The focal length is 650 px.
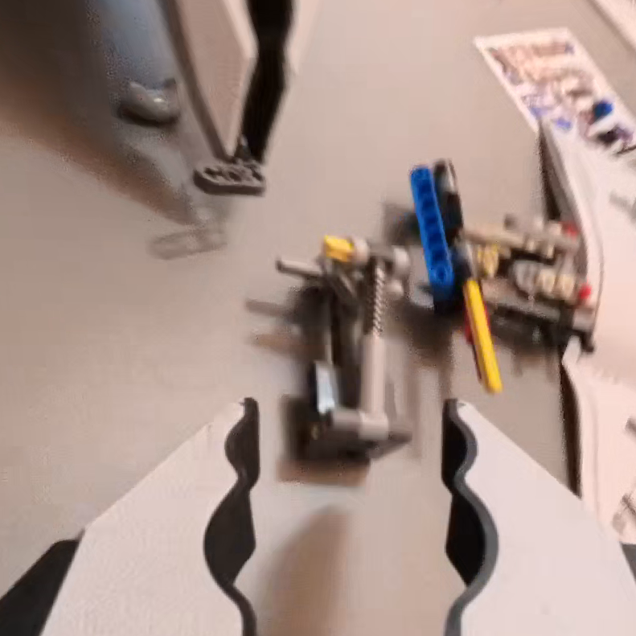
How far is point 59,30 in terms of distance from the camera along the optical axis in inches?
8.77

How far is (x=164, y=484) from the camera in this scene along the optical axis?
102mm

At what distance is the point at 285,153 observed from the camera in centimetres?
23.8

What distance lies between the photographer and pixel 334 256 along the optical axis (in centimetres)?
17.4

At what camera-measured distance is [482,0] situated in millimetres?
356

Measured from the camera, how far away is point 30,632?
0.239 feet

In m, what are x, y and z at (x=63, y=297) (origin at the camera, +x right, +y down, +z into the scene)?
(-0.065, -0.003, 0.174)

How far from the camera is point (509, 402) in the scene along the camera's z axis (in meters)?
0.222

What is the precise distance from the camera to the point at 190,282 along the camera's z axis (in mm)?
193

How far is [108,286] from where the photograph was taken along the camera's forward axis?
0.595 ft
